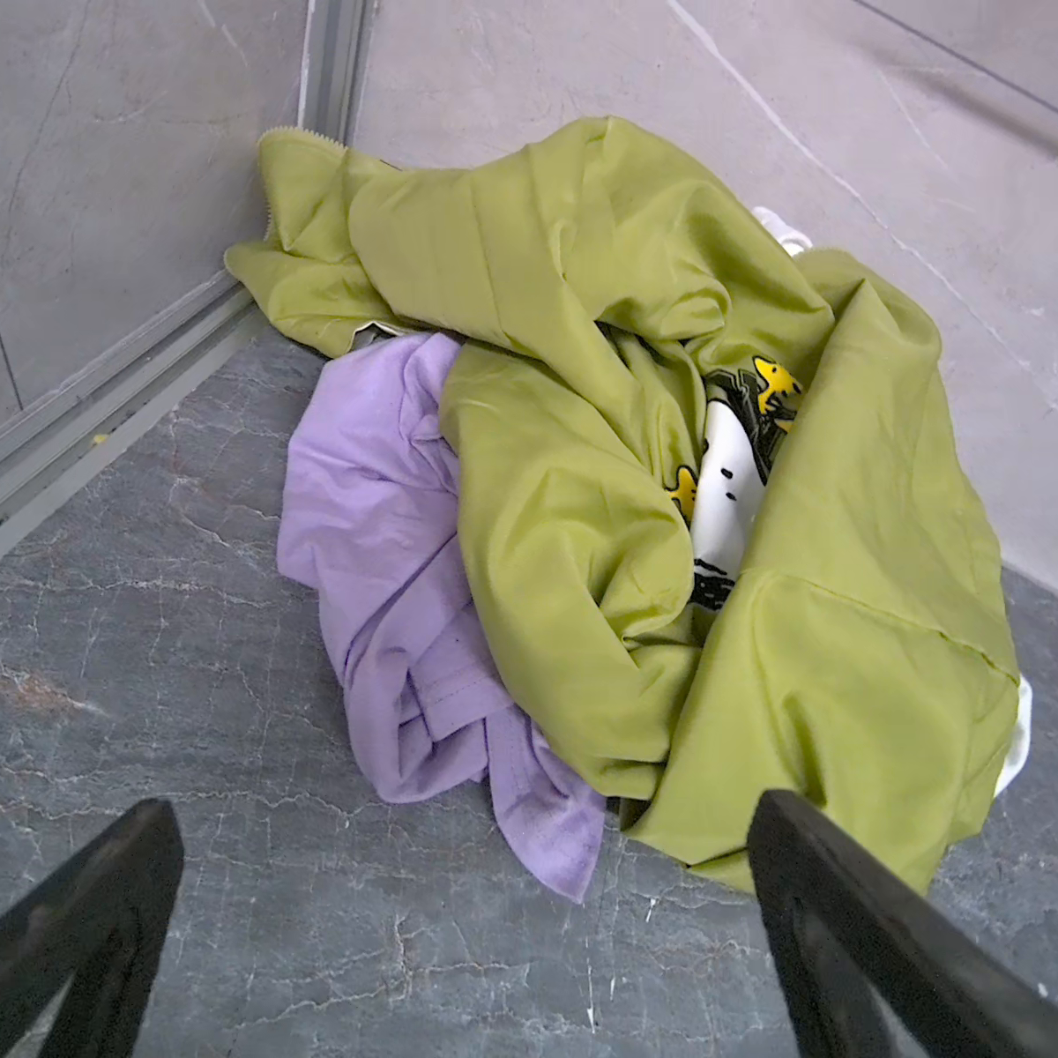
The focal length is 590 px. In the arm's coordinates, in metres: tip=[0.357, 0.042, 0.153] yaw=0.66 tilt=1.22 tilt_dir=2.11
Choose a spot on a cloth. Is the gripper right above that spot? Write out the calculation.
Cloth: pixel (382, 548)
Where the gripper would land: (337, 964)
Error right in the picture ≈ -0.004 m
Error up in the picture ≈ 0.130 m
Picture right, in the arm's axes = (cos(yaw), sin(yaw)) = (cos(0.66), sin(0.66)) = (0.790, 0.613)
Picture up, in the arm's axes = (-sin(yaw), cos(yaw)) = (-0.613, 0.790)
Move = error right * picture right + error up * picture up = -0.004 * (0.790, 0.613) + 0.130 * (-0.613, 0.790) = (-0.083, 0.100) m
Target = tip + move = (0.357, 0.042) + (-0.083, 0.100) = (0.274, 0.142) m
Distance to move = sqrt((-0.083)^2 + 0.100^2) = 0.130 m
Lined up (within 0.02 m)? 0.130 >= 0.02, so no
